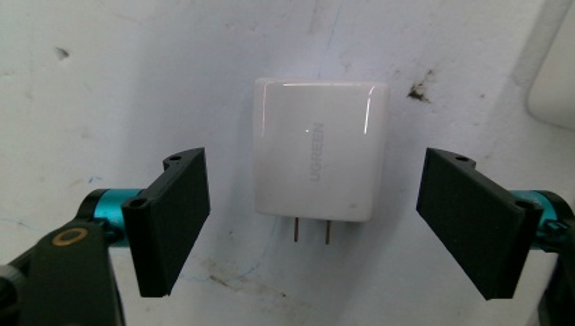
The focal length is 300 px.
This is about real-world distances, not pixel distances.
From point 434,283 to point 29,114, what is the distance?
205 millimetres

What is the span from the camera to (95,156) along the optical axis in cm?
13.9

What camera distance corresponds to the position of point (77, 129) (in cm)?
13.7

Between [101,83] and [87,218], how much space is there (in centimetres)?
8.0

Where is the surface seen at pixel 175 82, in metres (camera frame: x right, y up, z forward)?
(-0.049, 0.035, 0.127)

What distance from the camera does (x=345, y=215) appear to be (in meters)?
0.110

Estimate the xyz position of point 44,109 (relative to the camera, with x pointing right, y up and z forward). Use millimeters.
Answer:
(-114, 25, 136)

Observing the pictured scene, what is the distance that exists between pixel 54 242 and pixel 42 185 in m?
0.108

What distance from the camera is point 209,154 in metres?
0.132

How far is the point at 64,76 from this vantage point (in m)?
0.132

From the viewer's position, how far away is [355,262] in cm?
13.6

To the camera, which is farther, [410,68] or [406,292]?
[406,292]

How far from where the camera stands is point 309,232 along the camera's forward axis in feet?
0.444

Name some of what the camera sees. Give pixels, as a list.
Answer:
- white charger (316,154)

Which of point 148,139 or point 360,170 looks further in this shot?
point 148,139

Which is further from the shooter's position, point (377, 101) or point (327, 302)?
point (327, 302)

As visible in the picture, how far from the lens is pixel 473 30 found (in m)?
0.112

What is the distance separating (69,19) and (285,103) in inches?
4.11
